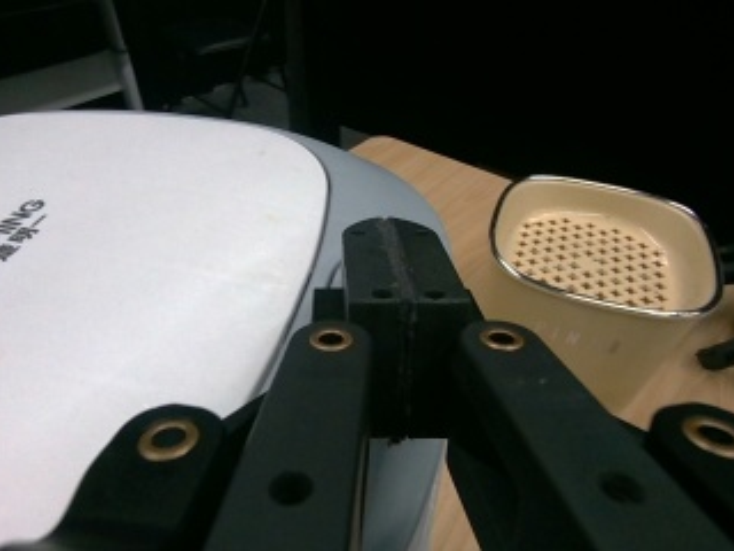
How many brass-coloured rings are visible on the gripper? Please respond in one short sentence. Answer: There are four brass-coloured rings visible on the gripper.
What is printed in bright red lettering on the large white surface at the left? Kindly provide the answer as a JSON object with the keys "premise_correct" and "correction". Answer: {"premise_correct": false, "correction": "The lettering on the white surface is dark, not bright red, and it is only partly visible."}
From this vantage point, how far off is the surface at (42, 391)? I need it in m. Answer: About 0.098 meters
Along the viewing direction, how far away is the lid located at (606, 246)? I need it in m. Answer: About 0.374 meters
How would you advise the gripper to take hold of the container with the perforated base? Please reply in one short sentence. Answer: Open the jaws around one upper side wall and close them gently before lifting it level.
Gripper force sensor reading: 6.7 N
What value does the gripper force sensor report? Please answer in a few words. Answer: 6.7 N
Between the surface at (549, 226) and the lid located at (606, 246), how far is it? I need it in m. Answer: About 0.044 meters
